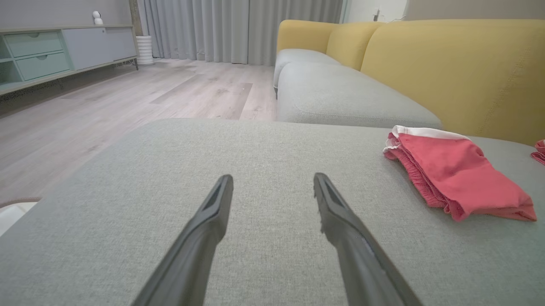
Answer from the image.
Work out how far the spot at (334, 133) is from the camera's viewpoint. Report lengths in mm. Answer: 440 millimeters
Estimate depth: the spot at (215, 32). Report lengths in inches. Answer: 133.7 inches
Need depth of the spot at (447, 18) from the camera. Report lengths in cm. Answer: 114.6 centimeters
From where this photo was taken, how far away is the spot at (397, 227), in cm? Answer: 23.6 centimeters
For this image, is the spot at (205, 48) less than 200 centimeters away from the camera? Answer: No
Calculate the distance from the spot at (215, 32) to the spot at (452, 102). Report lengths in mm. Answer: 3667 millimeters
